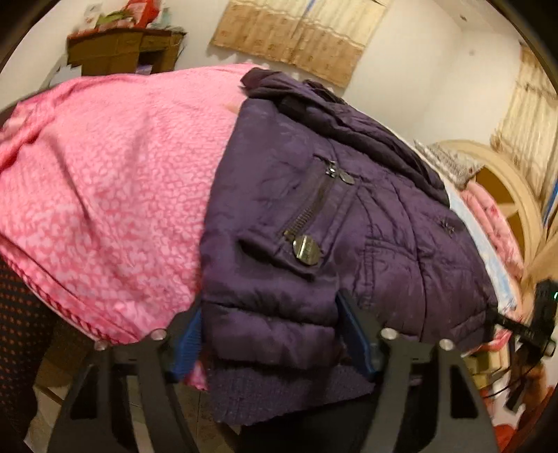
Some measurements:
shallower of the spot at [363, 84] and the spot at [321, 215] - the spot at [321, 215]
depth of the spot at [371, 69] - 1572 mm
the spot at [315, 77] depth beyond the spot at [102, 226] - 1658 mm
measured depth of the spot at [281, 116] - 242 mm
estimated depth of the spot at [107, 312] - 65 mm
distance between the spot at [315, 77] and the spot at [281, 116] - 2184 mm
